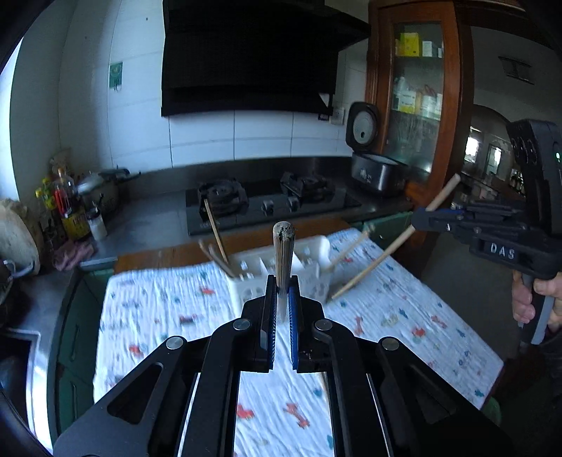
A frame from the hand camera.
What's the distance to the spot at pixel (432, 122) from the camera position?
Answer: That's 871 millimetres.
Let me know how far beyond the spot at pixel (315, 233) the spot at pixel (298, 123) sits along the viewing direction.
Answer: The gap is 416 millimetres.
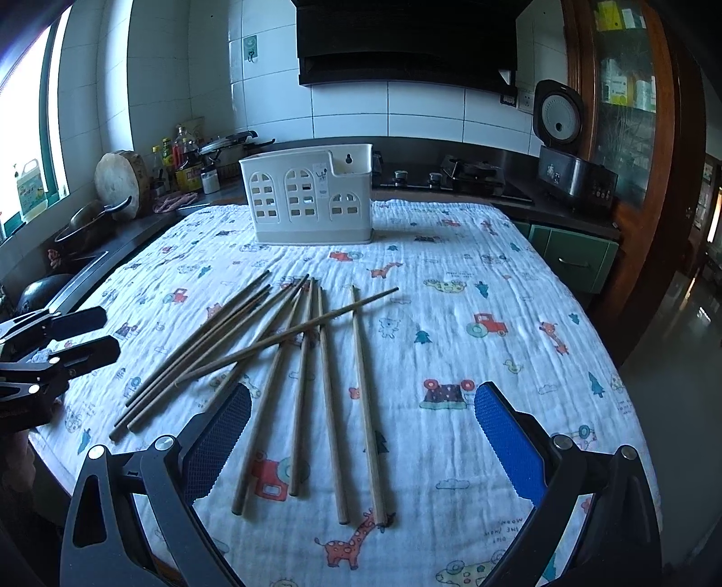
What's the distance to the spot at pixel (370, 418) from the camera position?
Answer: That's 180 millimetres.
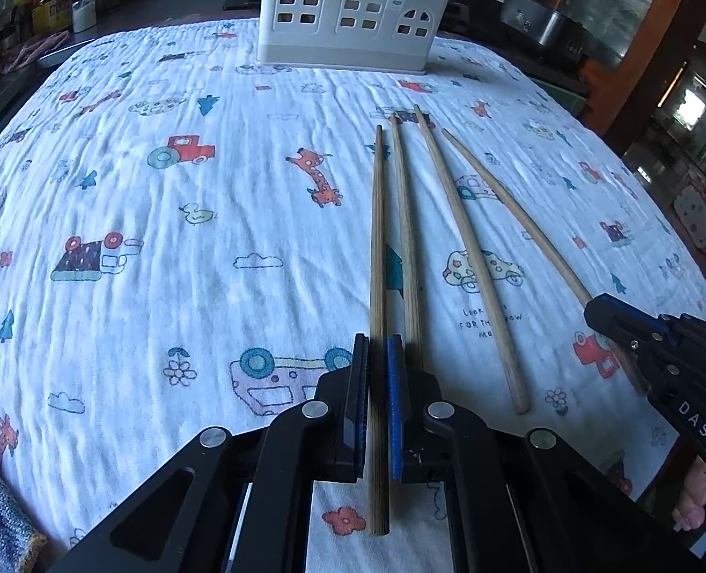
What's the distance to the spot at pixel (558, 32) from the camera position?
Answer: That's 633 millimetres.
